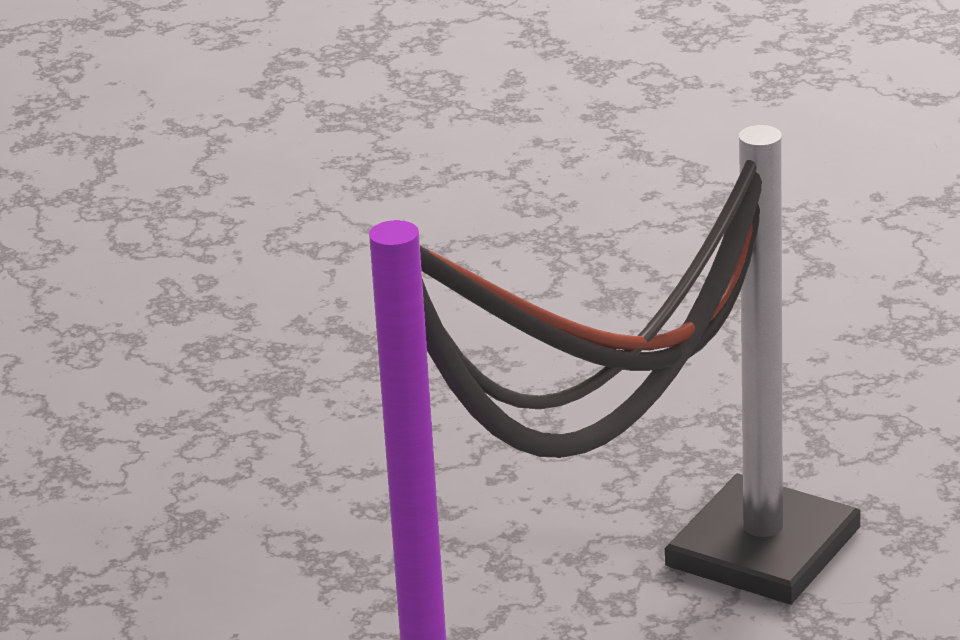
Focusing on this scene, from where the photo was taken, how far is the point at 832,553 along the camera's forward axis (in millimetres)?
1756

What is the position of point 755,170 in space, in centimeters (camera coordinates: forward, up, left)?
(164.2, 7.3, -13.4)

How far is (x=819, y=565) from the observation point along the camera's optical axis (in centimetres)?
174.4

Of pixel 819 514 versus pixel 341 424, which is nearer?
pixel 819 514

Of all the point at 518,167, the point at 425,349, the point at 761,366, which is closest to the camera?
the point at 425,349

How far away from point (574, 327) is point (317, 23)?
0.864 m

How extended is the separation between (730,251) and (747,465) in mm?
146

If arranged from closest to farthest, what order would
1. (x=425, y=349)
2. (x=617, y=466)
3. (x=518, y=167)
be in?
(x=425, y=349), (x=617, y=466), (x=518, y=167)

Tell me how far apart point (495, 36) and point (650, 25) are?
0.350ft

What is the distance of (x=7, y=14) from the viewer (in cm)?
237.7

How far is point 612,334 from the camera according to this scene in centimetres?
155.3

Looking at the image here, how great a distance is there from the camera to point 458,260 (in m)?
2.047

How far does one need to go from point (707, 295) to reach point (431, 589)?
0.262 m

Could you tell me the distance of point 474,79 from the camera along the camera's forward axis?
2.254m

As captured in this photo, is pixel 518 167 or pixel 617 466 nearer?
pixel 617 466

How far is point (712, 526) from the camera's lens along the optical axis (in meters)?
1.765

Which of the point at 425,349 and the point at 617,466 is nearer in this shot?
the point at 425,349

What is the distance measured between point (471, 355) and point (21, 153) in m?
0.403

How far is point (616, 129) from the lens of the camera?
218.3 cm

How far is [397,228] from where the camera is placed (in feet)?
4.486

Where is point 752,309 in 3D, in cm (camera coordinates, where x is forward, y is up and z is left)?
(168.5, 0.5, -13.6)

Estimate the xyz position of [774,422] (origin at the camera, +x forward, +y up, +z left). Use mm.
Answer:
(1720, -52, -150)

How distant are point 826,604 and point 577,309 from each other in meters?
0.328
